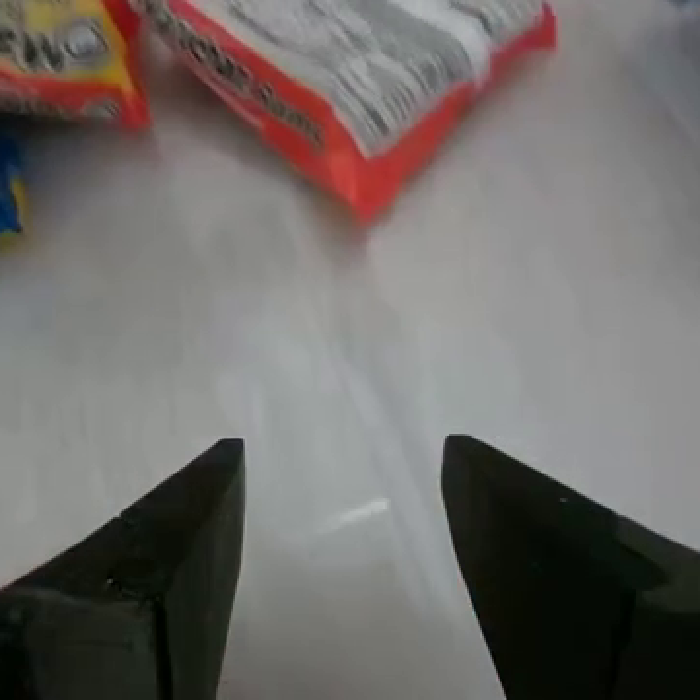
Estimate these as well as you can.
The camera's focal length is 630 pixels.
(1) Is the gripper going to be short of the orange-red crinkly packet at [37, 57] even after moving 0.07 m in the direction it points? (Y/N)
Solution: Y
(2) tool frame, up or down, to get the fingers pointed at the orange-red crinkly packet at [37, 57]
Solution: up
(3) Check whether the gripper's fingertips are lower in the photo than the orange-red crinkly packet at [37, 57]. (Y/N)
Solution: Y
